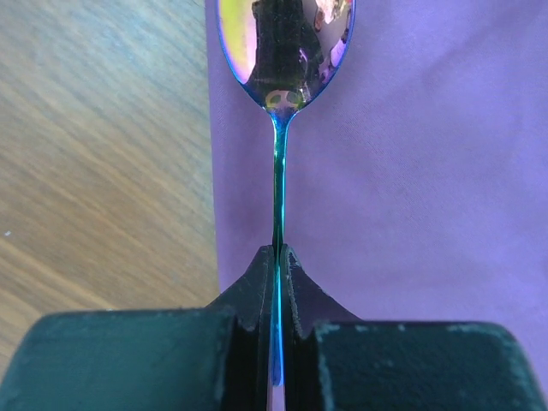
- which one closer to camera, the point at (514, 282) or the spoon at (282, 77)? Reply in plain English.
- The spoon at (282, 77), I think.
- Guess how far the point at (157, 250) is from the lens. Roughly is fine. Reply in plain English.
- Its depth is about 0.18 m.
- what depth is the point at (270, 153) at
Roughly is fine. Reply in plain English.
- Roughly 0.15 m.
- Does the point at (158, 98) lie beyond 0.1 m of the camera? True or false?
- true
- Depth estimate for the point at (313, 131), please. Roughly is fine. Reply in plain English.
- 0.15 m or so.
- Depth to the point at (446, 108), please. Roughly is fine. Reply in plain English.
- It's 0.14 m away.
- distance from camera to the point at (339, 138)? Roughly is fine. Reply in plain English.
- Around 0.15 m.
